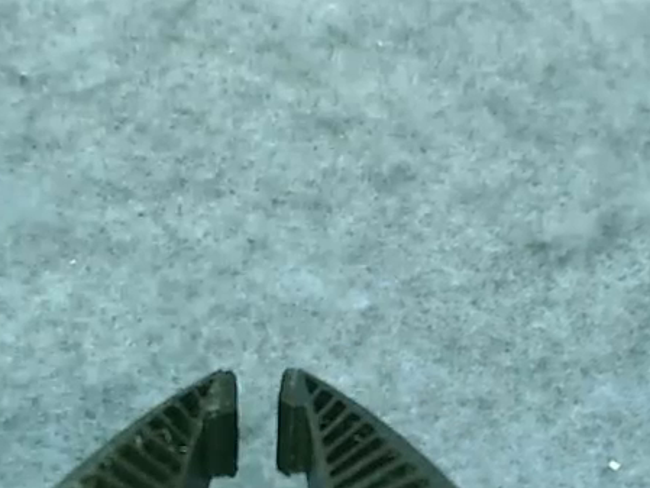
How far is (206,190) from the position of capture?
15.6 cm

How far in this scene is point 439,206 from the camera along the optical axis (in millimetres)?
158

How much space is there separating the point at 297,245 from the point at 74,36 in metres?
0.08

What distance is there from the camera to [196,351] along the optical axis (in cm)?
14.7

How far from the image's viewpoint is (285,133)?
0.16 meters

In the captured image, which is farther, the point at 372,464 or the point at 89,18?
the point at 89,18

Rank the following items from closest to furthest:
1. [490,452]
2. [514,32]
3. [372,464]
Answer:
[372,464] → [490,452] → [514,32]

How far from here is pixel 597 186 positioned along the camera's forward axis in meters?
0.16

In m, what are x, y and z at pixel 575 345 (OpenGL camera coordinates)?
(0.057, -0.023, -0.153)

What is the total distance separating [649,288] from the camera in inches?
6.16

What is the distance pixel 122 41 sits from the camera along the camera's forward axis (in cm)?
16.3

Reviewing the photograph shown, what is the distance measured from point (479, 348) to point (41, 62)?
12.6 centimetres

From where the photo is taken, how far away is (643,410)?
0.492 feet

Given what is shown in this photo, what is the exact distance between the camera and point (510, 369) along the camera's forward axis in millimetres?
151

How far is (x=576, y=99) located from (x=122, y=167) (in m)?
0.11

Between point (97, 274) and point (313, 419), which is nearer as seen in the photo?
point (313, 419)

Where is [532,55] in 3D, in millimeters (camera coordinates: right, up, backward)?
(52, 47, -168)

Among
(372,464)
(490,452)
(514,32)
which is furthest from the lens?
(514,32)

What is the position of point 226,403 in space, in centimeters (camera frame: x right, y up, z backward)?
(-1.7, -2.8, -11.2)

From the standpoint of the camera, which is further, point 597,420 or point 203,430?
point 597,420

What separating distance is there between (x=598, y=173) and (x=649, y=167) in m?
0.01

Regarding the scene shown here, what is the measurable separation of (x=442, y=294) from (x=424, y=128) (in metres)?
0.04
